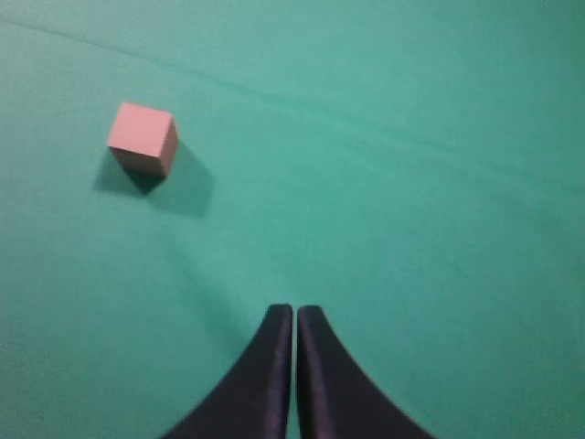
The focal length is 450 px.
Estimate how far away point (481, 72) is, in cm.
35.5
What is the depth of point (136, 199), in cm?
28.8
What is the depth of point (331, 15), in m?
0.36
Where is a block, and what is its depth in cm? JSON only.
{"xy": [143, 142], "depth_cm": 26.7}
